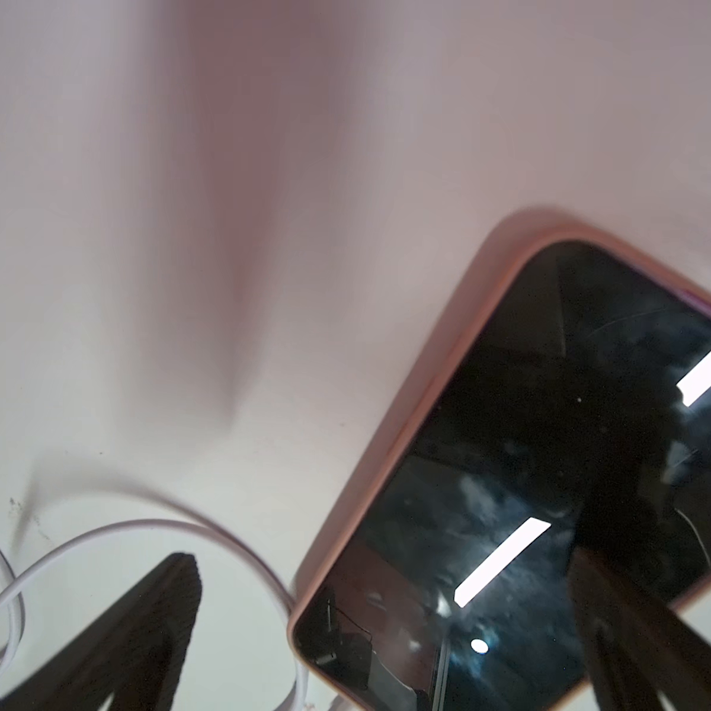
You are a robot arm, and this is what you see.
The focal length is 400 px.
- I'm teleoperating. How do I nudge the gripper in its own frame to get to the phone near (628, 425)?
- 2.1 inches right, 1.4 inches up, 0.3 inches forward
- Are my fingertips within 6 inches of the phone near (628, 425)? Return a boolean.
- True
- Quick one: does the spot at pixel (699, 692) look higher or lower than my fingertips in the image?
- Lower
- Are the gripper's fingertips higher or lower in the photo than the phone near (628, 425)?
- Lower
